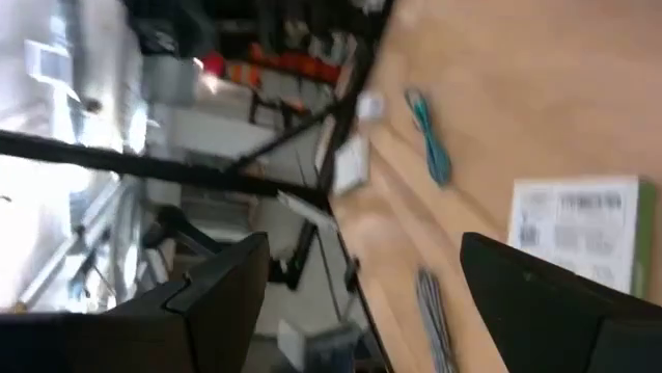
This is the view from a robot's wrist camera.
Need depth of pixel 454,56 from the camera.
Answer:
Approx. 39 cm.
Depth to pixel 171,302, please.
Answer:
Approx. 6 cm.
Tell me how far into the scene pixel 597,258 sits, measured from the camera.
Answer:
Approx. 20 cm.
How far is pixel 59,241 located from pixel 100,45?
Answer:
Approx. 210 cm.
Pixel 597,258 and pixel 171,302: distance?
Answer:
Approx. 23 cm.
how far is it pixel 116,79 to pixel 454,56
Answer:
Approx. 437 cm.
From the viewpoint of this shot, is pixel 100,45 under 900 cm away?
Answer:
Yes.
